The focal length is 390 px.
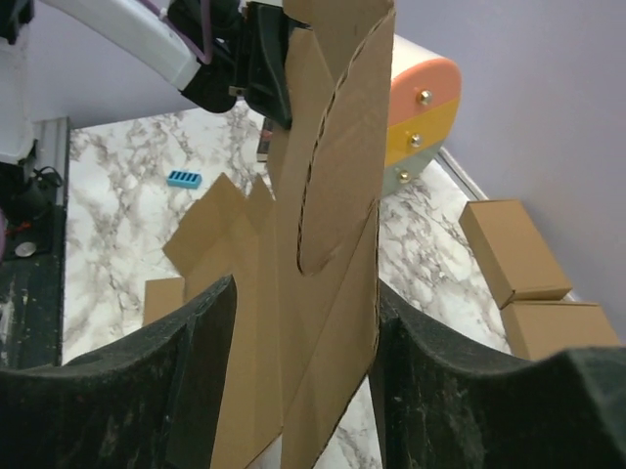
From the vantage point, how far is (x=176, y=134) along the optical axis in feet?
2.707

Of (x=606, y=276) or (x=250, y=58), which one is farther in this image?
(x=606, y=276)

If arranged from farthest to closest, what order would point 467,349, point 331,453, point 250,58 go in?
point 331,453, point 250,58, point 467,349

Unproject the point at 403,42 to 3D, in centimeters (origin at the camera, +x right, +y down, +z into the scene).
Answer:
(13.4, -29.4, 58.0)

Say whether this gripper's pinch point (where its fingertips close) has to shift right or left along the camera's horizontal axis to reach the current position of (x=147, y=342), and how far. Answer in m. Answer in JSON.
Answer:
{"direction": "left", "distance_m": 0.030}

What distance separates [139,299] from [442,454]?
577mm

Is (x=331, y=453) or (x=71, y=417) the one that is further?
(x=331, y=453)

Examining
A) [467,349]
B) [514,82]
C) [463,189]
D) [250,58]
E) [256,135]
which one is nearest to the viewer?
[467,349]

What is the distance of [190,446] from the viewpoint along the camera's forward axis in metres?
0.093

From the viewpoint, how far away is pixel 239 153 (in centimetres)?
78.8

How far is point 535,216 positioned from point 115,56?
0.866 m

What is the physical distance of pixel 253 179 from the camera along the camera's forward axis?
29.23 inches

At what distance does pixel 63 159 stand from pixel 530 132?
863mm

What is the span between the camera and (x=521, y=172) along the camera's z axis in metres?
0.649

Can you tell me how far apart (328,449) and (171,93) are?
0.805 meters

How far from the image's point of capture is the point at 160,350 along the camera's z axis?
79mm

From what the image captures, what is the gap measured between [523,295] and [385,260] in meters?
0.205

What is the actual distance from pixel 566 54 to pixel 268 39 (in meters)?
0.428

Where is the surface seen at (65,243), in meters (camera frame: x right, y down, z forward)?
(-0.412, 0.012, 0.630)

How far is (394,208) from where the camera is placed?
704 millimetres

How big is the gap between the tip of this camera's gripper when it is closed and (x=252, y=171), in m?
0.632

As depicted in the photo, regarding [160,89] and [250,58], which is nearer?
[250,58]

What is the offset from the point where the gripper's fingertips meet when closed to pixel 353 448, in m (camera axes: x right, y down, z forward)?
(0.052, 0.233, 0.301)

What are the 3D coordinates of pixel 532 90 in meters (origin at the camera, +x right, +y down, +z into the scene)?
(0.339, -0.227, 0.593)

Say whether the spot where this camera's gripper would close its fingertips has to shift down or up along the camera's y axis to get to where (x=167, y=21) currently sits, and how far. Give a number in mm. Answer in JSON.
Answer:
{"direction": "up", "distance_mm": 265}

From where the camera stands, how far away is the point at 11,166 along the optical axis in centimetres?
55.7

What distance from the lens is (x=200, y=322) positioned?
0.101 metres
